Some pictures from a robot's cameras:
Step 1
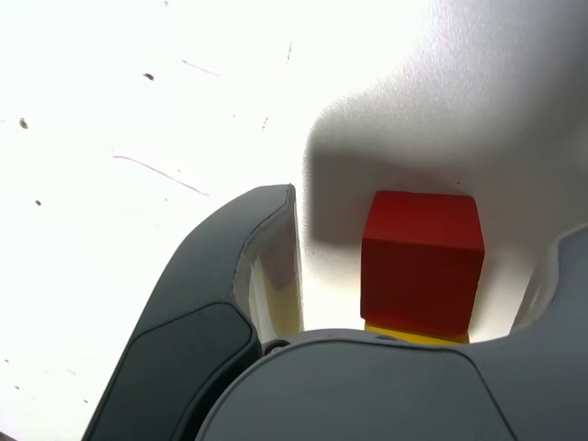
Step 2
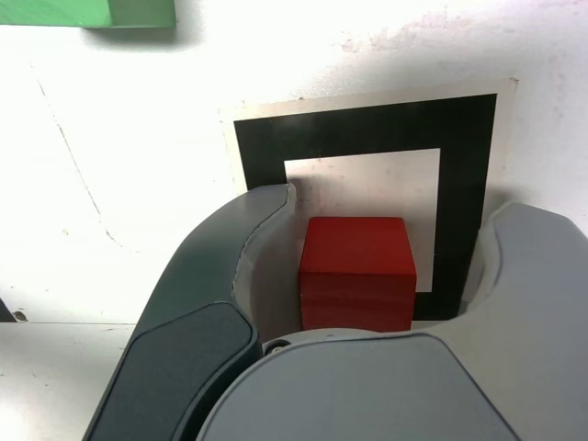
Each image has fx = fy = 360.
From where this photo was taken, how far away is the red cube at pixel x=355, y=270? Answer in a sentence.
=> The red cube at pixel x=355, y=270 lies at roughly 12.2cm from the camera.
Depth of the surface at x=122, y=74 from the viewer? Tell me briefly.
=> The surface at x=122, y=74 is at a depth of 14.1cm.
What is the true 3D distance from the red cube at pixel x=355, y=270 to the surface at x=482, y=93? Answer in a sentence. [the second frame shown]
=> The real-world distance between the red cube at pixel x=355, y=270 and the surface at x=482, y=93 is approximately 7.7cm.
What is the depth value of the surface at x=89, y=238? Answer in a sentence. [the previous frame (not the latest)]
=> The distance from the camera to the surface at x=89, y=238 is 24.5cm.
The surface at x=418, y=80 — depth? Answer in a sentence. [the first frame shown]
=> The surface at x=418, y=80 has a depth from the camera of 13.2cm.
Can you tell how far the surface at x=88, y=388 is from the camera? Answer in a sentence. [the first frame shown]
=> The estimated depth of the surface at x=88, y=388 from the camera is 37.6cm.
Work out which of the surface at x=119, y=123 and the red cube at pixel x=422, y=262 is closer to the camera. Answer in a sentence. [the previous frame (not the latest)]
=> Between the surface at x=119, y=123 and the red cube at pixel x=422, y=262, the one closer to the camera is the red cube at pixel x=422, y=262.
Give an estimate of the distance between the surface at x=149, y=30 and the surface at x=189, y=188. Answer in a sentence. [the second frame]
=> A straight line from the surface at x=149, y=30 to the surface at x=189, y=188 would be 6.3cm long.
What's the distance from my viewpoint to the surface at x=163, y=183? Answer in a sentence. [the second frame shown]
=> The distance from the camera to the surface at x=163, y=183 is 16.2cm.
